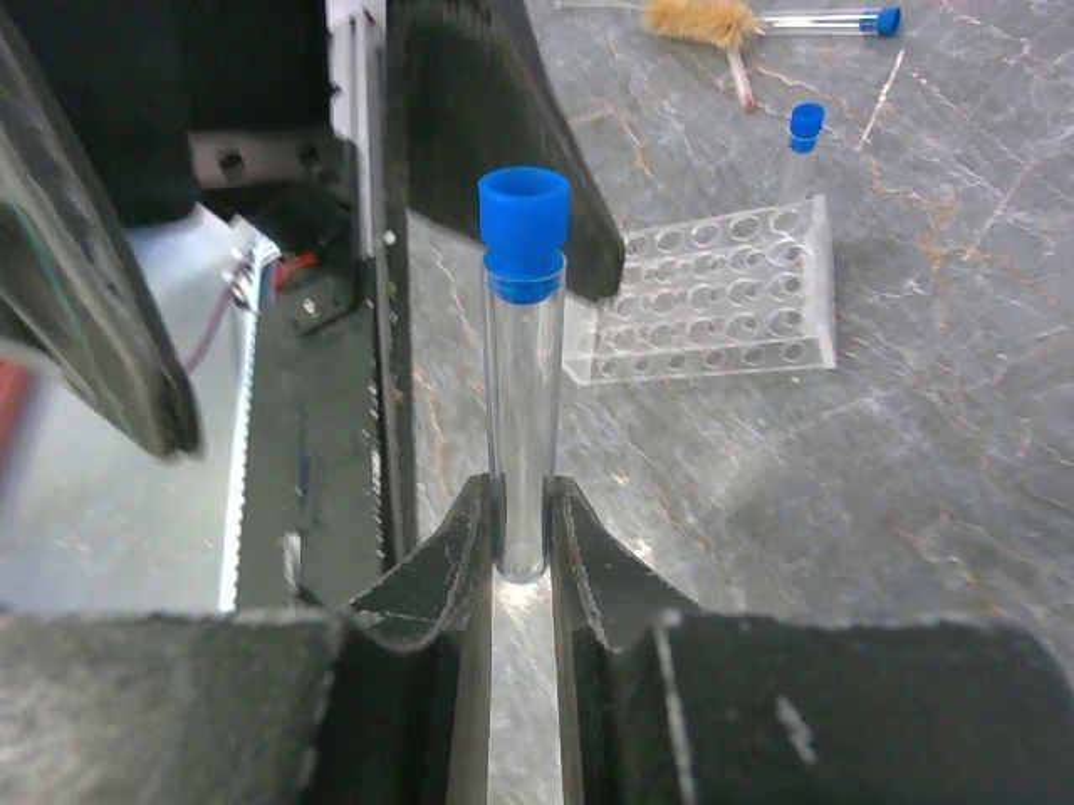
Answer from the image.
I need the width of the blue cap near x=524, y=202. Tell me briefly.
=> Close to 0.012 meters.
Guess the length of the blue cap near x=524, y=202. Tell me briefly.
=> My estimate is 0.019 meters.
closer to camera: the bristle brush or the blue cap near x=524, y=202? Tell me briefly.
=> I'd say the blue cap.
